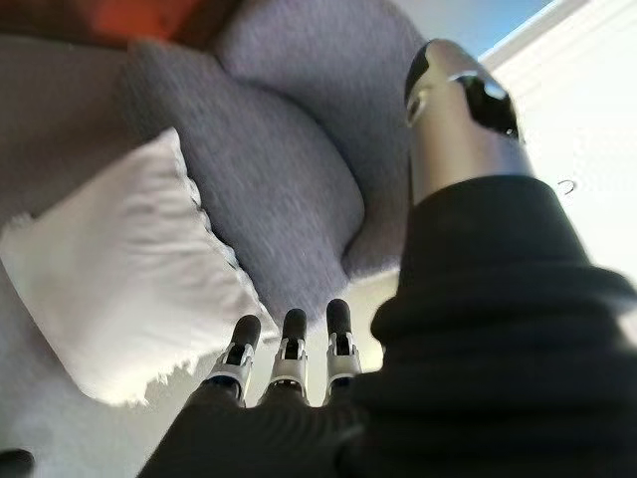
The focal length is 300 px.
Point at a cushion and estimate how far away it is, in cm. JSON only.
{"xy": [120, 270], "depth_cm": 45.9}
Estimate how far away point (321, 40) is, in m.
0.775
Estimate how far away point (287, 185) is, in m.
0.644
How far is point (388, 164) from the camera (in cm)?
95.6
